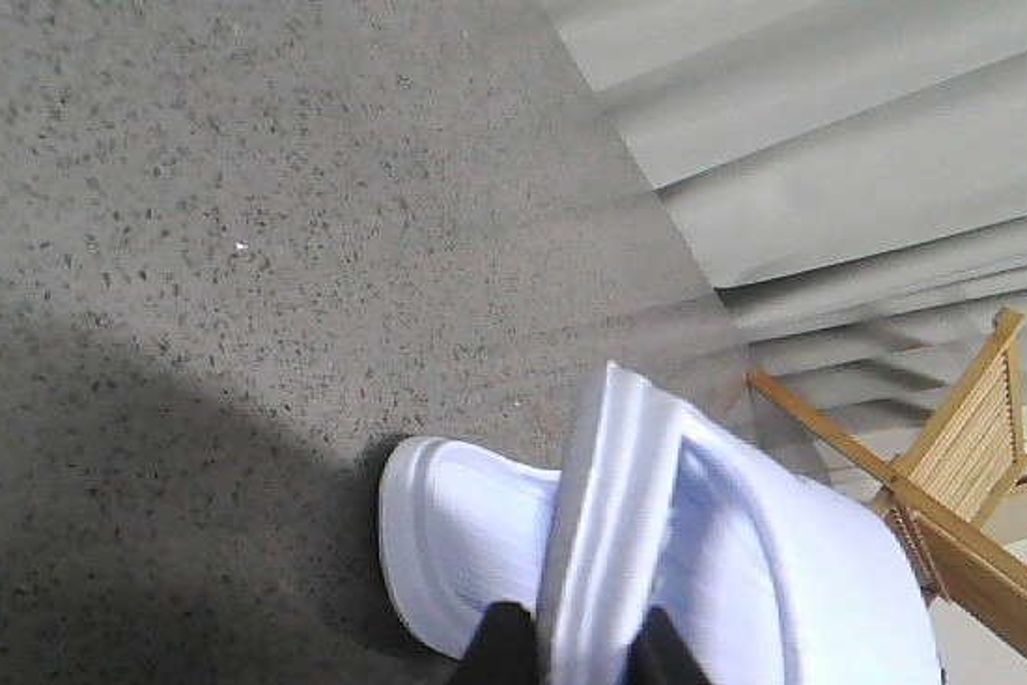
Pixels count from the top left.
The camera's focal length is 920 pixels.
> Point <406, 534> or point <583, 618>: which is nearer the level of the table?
Point <406, 534>.
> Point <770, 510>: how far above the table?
Roughly 17.6cm.
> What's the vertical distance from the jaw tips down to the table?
Roughly 15.7cm.
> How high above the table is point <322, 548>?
Roughly 0.0cm.
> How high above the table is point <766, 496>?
Roughly 17.6cm.
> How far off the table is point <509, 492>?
Roughly 3.0cm.
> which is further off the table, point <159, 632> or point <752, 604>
Point <752, 604>.
